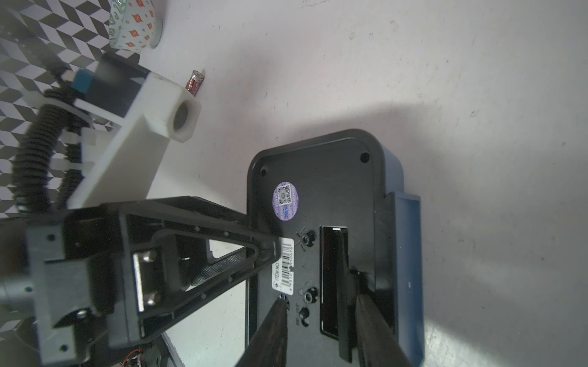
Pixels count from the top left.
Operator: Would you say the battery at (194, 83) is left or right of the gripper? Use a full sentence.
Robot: In this image, the battery at (194, 83) sits on the gripper's left.
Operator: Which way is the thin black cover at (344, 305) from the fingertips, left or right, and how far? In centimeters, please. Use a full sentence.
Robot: The lateral shift required before the jaws line up with the thin black cover at (344, 305) is 2.0 cm to the right.
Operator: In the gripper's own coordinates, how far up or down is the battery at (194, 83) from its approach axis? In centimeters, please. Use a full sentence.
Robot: For the arm to point straight at the battery at (194, 83), its up/down shift in the tool frame is 8.3 cm up.
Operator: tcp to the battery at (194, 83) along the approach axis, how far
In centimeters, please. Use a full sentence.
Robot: The remaining forward travel before the fingers are even with the battery at (194, 83) is 24.1 cm.
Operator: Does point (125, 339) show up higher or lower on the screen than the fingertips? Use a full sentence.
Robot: Point (125, 339) is lower in the 2D image.
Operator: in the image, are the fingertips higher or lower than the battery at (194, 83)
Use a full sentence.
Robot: The fingertips are lower in the image.
